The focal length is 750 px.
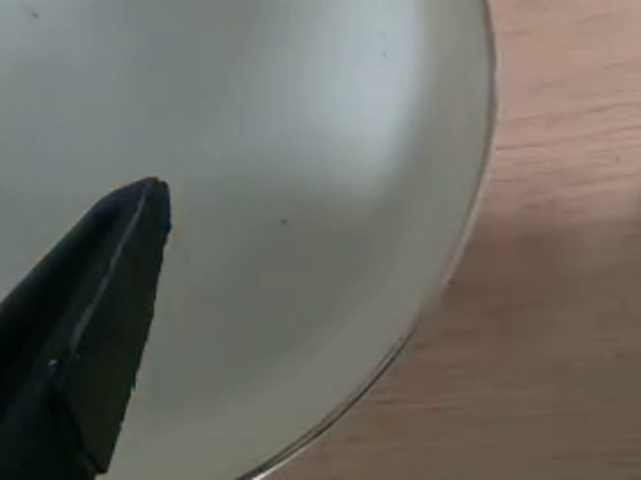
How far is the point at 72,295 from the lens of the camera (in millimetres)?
98

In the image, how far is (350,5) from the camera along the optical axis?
15.4 centimetres

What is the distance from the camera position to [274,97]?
15.9cm

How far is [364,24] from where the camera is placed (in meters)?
0.153

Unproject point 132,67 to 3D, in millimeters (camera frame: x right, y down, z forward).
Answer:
(-41, -38, 169)

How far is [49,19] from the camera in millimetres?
175

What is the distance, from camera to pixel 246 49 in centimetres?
16.2

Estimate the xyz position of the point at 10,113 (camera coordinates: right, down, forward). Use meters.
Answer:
(-0.068, -0.028, 0.173)

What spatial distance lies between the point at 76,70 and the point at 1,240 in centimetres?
4.0

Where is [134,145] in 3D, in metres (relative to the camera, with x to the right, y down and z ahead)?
(-0.039, -0.020, 0.166)

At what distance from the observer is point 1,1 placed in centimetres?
17.7

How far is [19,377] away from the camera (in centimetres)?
9.0

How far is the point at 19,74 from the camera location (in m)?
0.175
